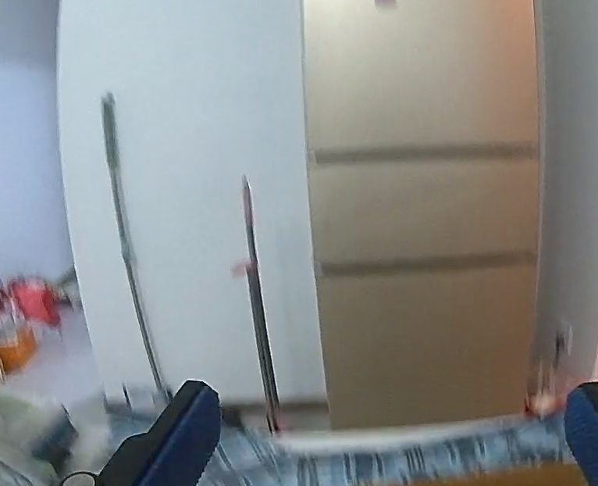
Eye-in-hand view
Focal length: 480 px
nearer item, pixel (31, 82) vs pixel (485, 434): pixel (485, 434)
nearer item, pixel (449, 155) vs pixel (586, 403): pixel (586, 403)
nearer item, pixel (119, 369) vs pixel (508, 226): pixel (508, 226)
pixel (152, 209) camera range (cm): 159.8
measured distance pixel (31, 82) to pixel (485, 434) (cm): 352.2
